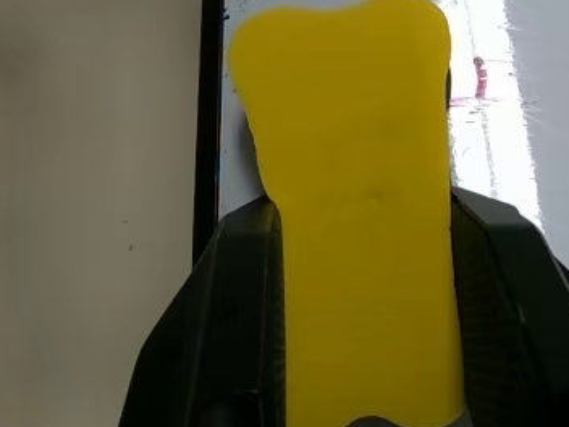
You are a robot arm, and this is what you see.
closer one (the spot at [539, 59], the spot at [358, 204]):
spot at [358, 204]
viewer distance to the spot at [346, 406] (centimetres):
9
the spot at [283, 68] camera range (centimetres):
10
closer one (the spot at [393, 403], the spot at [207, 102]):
spot at [393, 403]
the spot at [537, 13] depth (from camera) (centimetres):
12
